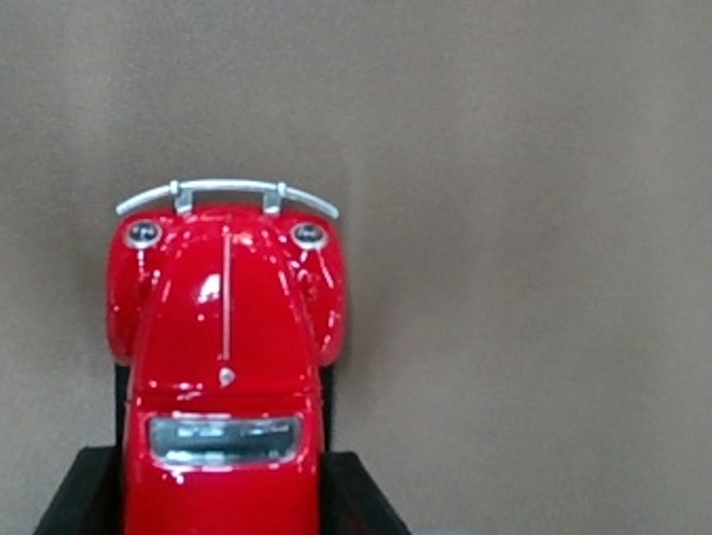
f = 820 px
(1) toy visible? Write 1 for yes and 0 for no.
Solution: 1
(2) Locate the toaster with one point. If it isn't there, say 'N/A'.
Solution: N/A
